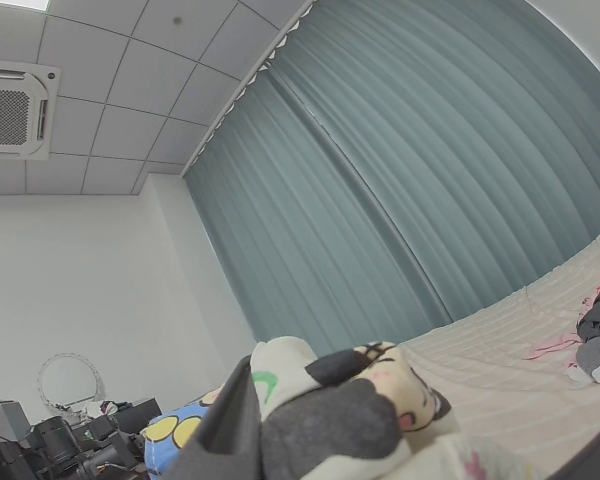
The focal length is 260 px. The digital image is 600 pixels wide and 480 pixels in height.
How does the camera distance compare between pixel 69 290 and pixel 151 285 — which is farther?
pixel 151 285

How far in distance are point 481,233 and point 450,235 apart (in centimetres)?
18.9

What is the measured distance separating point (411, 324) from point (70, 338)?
2.581m

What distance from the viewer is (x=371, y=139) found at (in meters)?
1.659

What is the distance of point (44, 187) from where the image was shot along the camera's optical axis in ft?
5.751

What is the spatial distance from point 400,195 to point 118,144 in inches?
97.88

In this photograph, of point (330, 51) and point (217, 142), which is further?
point (217, 142)

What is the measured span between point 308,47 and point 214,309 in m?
2.460

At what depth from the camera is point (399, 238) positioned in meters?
1.636

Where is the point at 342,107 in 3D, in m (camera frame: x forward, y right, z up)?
(1.731, 0.334, 0.957)

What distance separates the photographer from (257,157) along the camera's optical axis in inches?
87.43

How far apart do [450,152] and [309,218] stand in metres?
1.087

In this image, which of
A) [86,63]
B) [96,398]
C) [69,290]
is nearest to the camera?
[86,63]

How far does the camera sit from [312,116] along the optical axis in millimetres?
1874

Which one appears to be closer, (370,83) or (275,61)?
(370,83)

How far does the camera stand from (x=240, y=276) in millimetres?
2474

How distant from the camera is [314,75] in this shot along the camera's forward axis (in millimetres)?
1818

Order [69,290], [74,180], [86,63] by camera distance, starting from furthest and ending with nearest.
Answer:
[74,180], [69,290], [86,63]

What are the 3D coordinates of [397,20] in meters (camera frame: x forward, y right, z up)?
(1.398, 0.746, 1.512)

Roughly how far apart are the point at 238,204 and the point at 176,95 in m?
1.186

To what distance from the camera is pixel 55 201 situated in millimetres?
1895

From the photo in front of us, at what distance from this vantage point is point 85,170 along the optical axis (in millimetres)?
1963

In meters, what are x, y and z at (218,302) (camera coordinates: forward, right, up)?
(2.340, -0.765, -0.611)
